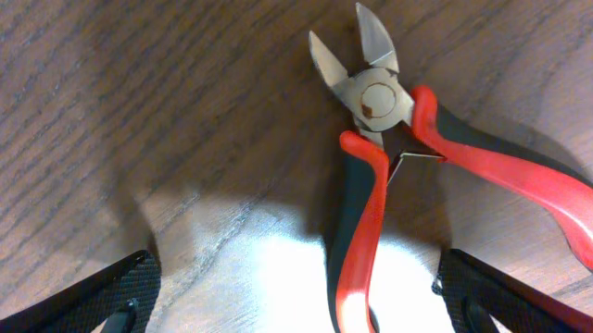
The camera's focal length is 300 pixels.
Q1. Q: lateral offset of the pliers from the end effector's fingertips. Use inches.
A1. right: 0.9

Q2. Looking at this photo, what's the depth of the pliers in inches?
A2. 2.8

